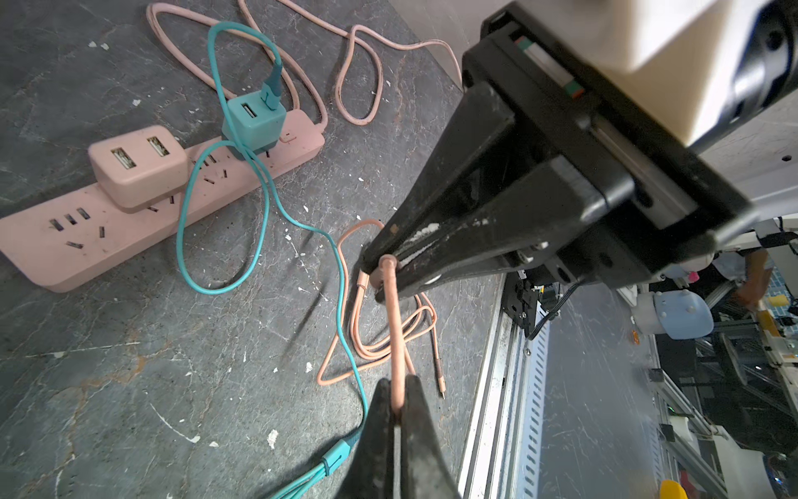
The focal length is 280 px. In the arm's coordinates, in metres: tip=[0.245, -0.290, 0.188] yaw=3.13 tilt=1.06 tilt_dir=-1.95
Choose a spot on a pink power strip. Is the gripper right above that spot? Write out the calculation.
Pink power strip: pixel (73, 236)
Spot straight below the gripper: (279, 395)
Offset right in the image ≈ -0.144 m
Offset up in the image ≈ 0.080 m
Image right, in the arm's axes = (cos(yaw), sin(yaw)) = (cos(3.13), sin(3.13)) = (-1.000, 0.012)
Image up, in the arm's axes = (-sin(yaw), cos(yaw)) = (-0.012, -1.000)
Move = offset right · image right + offset up · image up = -0.144 · (-1.000, 0.012) + 0.080 · (-0.012, -1.000) = (0.143, -0.082) m
Goal = tip + move = (0.245, -0.290) + (0.143, -0.082) = (0.388, -0.372) m
Distance to move = √(0.143² + (-0.082)²) = 0.165 m
Lined up (within 0.02 m)? 0.165 ≥ 0.02, so no
